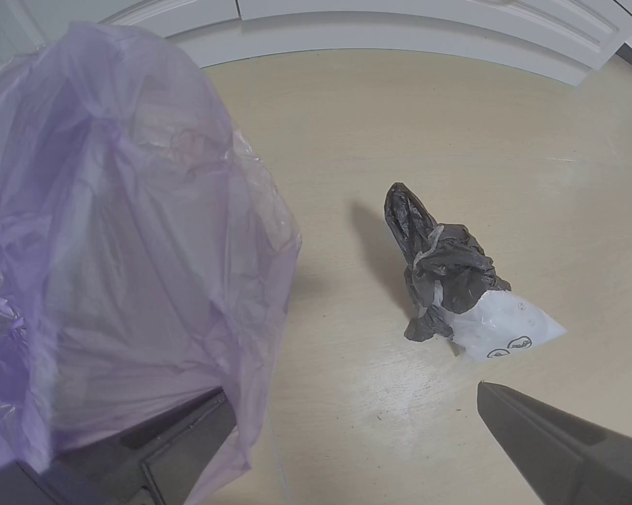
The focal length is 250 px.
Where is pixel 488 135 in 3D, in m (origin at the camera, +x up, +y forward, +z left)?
(0.194, 0.324, -0.269)

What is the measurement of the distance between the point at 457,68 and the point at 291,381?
0.59 metres

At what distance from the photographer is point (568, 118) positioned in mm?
340

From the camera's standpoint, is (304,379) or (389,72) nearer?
(304,379)

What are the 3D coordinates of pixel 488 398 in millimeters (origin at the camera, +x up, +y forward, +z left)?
(-55, 70, -62)

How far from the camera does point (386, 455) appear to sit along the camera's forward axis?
0.22 m

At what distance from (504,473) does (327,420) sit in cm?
24.9

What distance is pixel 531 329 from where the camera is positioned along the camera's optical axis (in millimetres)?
171

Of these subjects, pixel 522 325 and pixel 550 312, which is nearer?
pixel 522 325

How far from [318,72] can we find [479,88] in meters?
0.30

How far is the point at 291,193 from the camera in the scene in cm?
31.4

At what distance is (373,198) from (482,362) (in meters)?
0.24

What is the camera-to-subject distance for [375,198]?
0.30 m

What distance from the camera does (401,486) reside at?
0.677ft

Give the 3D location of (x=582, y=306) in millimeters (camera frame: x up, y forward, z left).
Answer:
(-78, 240, -394)

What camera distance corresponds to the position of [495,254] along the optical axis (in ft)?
0.89

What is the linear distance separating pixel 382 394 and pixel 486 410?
0.641 ft

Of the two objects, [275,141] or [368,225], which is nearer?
[368,225]

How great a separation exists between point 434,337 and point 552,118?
1.694 ft

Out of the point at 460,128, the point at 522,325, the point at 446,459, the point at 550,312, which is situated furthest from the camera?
the point at 460,128

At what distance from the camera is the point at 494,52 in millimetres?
350

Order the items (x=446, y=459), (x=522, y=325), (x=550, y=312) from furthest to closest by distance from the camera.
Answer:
(x=550, y=312) → (x=446, y=459) → (x=522, y=325)

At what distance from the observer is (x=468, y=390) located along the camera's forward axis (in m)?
0.23
